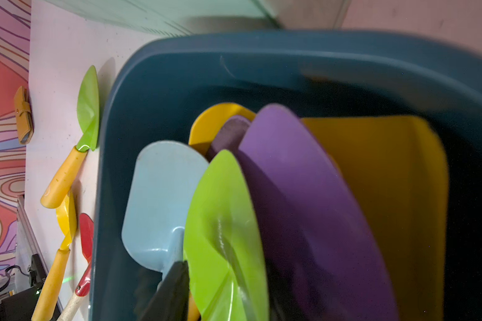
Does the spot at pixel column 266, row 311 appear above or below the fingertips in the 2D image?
Below.
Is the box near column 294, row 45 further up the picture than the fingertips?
Yes.
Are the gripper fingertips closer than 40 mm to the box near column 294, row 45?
No.
